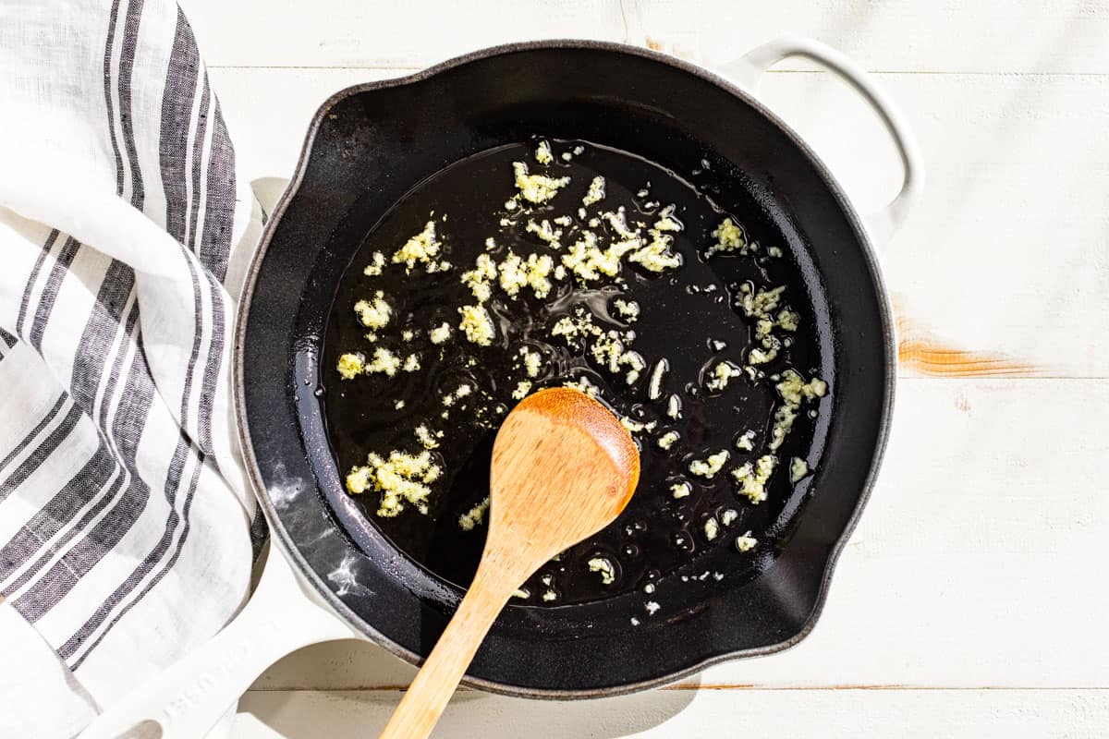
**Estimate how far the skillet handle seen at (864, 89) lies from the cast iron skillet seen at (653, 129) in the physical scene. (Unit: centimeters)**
9.5 cm

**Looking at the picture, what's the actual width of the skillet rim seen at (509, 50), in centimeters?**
26.1 cm

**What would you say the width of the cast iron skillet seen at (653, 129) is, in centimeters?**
28.0 cm

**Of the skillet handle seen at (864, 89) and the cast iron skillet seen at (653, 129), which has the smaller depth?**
The skillet handle

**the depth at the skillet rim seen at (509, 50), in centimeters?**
41.5 cm

